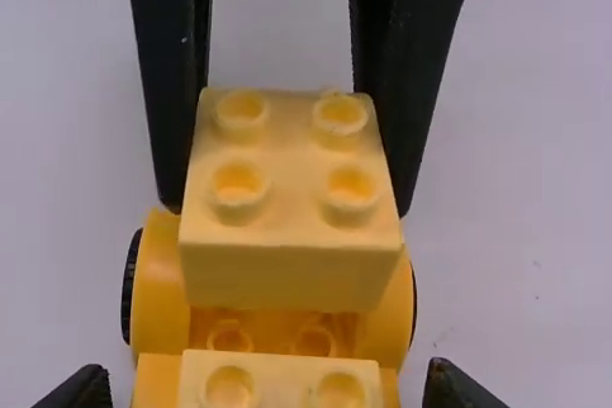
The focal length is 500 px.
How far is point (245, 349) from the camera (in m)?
0.096
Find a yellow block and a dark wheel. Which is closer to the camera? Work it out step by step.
Yellow block: pixel (292, 224), depth: about 7.3 cm
Dark wheel: pixel (128, 303), depth: about 10.2 cm
Compare the depths: 7.3 < 10.2
Answer: yellow block
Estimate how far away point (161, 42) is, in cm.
7.5
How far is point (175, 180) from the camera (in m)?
0.081
